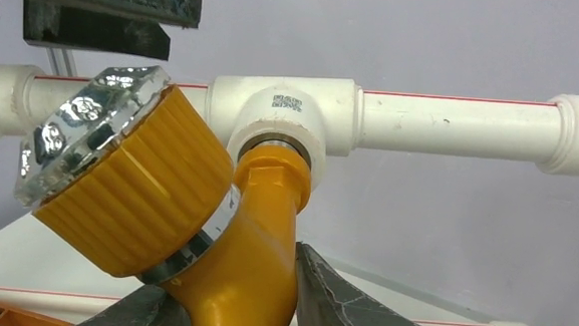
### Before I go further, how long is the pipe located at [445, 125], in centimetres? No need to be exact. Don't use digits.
eight centimetres

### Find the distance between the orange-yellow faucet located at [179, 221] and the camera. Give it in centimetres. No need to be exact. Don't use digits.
eight centimetres

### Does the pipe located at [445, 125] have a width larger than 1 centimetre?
yes

